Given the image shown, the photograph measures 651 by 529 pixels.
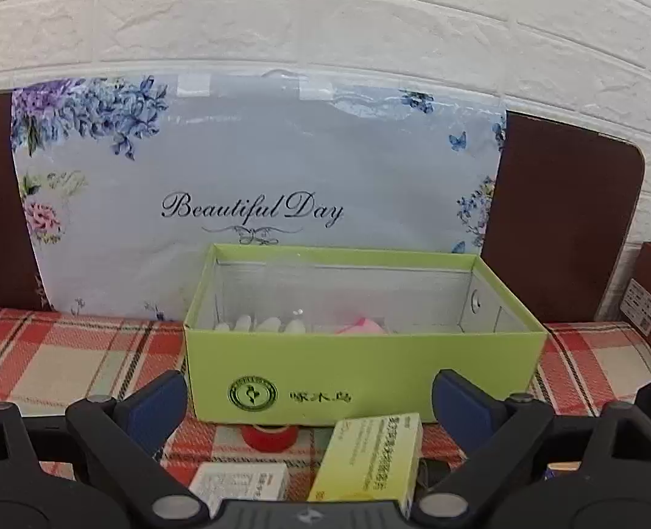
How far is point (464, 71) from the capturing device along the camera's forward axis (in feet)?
1.293

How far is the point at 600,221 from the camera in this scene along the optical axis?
0.463 meters

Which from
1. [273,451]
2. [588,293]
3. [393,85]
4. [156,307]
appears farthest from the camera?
[588,293]

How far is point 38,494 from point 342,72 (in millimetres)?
401

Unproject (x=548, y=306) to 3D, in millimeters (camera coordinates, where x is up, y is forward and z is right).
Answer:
(-52, 513, 277)

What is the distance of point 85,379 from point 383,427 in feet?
0.892

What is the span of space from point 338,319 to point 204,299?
0.170 m

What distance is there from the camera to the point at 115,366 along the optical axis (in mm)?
393

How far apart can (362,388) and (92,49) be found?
0.382 meters

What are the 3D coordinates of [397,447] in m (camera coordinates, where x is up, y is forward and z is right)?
(-0.126, 0.293, 0.050)

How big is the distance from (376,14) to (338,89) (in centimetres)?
8.1

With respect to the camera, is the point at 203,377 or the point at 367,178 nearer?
the point at 203,377

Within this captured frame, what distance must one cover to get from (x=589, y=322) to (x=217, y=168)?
0.499 metres

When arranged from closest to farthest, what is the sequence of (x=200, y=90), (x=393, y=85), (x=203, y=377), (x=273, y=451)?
(x=203, y=377)
(x=273, y=451)
(x=200, y=90)
(x=393, y=85)

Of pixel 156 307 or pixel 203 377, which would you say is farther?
pixel 156 307

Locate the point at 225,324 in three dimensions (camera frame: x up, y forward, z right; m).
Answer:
(-0.060, 0.443, -0.100)

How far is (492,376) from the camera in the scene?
1.100ft

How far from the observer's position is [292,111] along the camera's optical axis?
0.379 meters

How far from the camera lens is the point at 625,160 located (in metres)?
0.430

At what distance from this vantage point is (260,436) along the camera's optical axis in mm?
333

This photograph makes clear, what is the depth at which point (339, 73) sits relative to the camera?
1.273ft

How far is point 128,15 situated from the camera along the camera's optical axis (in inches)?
13.30

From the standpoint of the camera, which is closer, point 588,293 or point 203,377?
point 203,377
